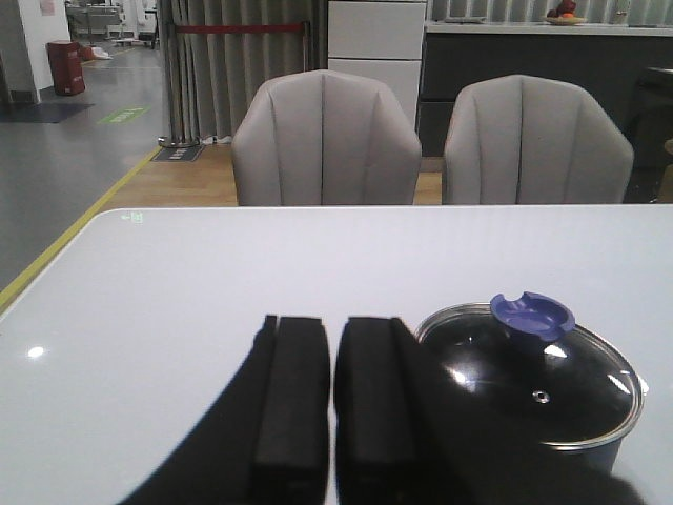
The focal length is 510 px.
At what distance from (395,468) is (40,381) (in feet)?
1.777

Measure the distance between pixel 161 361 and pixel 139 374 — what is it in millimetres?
25

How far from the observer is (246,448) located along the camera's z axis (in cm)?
7.3

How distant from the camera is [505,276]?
28.44 inches

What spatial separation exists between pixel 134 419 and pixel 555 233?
2.255 feet

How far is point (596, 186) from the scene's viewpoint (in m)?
1.326

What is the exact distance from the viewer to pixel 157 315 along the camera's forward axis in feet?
2.036

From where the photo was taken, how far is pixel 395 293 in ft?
2.219

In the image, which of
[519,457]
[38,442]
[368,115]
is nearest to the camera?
[519,457]

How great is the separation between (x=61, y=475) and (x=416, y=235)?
57.9 centimetres

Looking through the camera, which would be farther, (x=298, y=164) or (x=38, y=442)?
(x=298, y=164)

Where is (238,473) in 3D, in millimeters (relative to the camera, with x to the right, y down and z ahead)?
(-13, 32, 68)

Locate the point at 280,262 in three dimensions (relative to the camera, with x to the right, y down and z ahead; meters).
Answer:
(-0.083, 0.048, 0.744)

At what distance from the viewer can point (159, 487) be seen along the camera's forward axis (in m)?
0.065

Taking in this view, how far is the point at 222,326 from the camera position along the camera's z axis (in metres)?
0.601

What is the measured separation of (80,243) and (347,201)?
76.2cm

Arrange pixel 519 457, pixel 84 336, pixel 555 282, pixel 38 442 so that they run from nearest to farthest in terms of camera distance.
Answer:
pixel 519 457
pixel 38 442
pixel 84 336
pixel 555 282

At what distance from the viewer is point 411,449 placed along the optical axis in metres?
0.081

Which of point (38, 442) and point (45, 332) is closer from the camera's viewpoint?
point (38, 442)

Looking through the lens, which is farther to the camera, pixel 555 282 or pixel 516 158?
pixel 516 158

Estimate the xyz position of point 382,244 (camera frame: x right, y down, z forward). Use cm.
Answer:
(7.0, 2.4, 80.4)

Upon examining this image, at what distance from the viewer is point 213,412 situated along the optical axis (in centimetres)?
8.1
